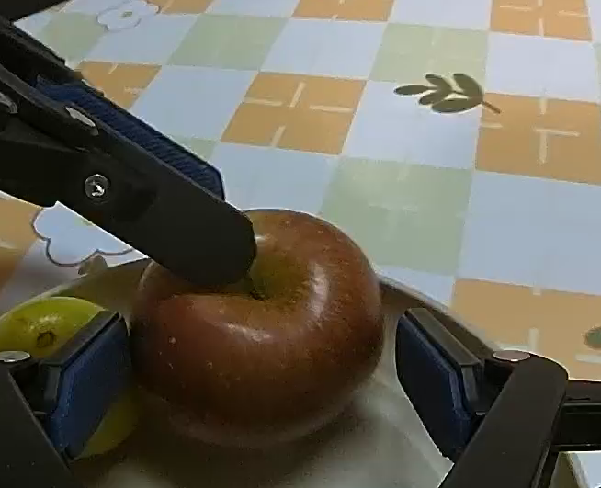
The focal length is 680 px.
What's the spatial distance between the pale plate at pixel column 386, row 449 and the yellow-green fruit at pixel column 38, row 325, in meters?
0.097 meters.
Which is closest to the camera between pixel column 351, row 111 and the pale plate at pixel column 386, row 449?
The pale plate at pixel column 386, row 449.
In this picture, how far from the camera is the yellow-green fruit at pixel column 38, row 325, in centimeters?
16.9 centimeters.
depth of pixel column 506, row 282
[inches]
8.7 inches.
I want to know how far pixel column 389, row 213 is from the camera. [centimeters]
25.0 centimeters.
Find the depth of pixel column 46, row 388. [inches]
3.9 inches.
